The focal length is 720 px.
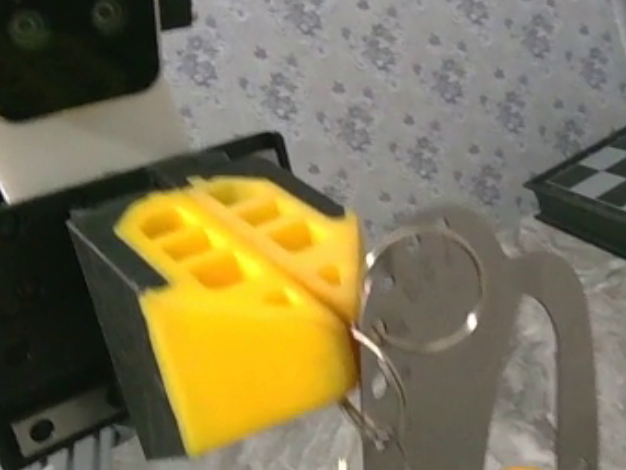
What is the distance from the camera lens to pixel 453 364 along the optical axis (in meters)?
0.128

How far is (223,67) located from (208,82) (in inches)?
0.80

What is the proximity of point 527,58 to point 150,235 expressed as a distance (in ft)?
2.359

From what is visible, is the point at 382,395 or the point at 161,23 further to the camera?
the point at 161,23

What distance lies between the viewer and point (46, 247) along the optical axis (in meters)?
0.173

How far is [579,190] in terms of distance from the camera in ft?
2.248

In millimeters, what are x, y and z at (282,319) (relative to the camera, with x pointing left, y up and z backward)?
(5, -15, -128)

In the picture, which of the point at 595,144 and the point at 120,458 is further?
the point at 595,144

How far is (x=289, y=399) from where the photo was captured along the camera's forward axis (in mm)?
131

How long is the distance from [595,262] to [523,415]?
0.195m

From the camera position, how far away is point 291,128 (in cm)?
74.1

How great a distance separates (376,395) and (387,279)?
2.1 cm

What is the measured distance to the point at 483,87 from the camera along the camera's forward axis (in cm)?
78.6

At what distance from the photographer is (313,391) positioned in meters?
0.130

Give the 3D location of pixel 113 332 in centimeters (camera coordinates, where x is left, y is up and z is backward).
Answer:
(4.2, -2.1, -15.5)

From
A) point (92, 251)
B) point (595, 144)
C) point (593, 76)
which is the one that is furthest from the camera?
point (593, 76)

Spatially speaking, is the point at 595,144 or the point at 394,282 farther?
the point at 595,144

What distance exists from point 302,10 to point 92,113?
1.866 ft

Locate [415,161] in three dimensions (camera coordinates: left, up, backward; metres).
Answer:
(-0.113, 0.081, -0.787)

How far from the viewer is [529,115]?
2.652 feet

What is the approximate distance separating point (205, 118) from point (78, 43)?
0.556m

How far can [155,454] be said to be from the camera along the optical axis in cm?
16.1

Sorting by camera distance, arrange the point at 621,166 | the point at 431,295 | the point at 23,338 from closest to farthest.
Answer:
1. the point at 431,295
2. the point at 23,338
3. the point at 621,166
